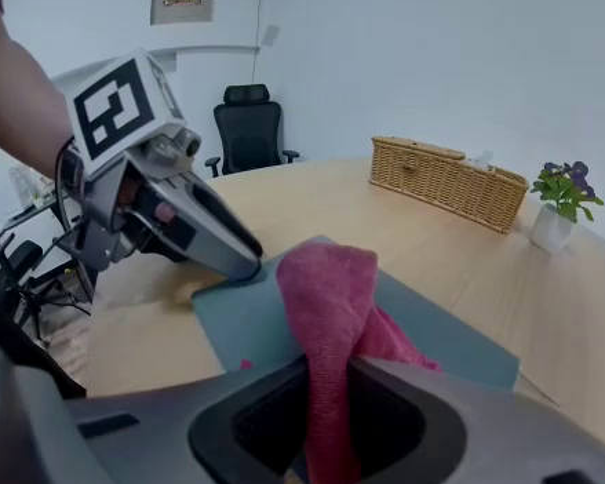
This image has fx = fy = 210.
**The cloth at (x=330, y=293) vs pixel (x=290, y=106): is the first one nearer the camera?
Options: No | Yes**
Yes

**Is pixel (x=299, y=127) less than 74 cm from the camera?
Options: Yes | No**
No

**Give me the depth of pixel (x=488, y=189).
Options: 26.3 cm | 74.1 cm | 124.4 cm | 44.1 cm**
26.3 cm

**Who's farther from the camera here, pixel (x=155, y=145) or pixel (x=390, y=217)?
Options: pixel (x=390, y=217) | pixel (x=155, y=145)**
pixel (x=390, y=217)

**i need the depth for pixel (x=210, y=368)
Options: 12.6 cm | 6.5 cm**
12.6 cm

